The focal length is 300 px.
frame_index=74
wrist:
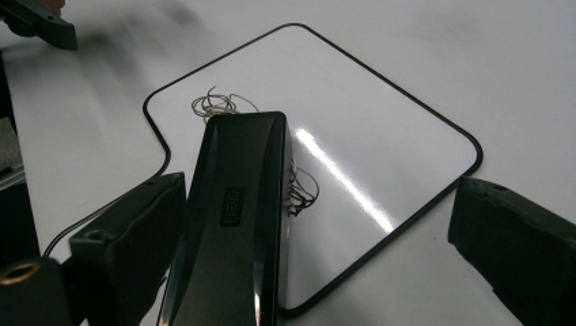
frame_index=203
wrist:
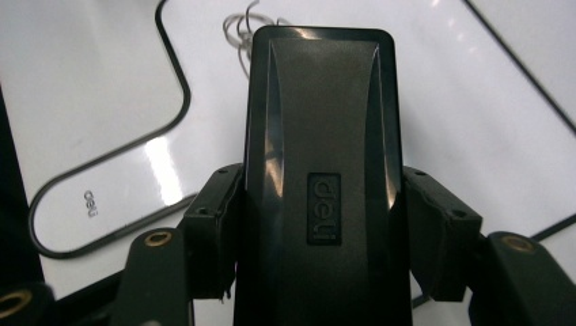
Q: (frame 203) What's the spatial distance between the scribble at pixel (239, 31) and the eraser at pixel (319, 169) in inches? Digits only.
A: 4.7
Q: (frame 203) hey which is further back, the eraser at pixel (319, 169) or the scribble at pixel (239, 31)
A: scribble
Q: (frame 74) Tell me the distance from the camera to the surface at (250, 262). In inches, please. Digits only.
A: 5.0
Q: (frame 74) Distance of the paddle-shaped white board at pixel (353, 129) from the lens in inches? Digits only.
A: 7.8
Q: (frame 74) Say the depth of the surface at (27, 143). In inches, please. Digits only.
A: 9.4
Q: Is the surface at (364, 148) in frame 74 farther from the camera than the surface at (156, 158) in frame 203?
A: Yes
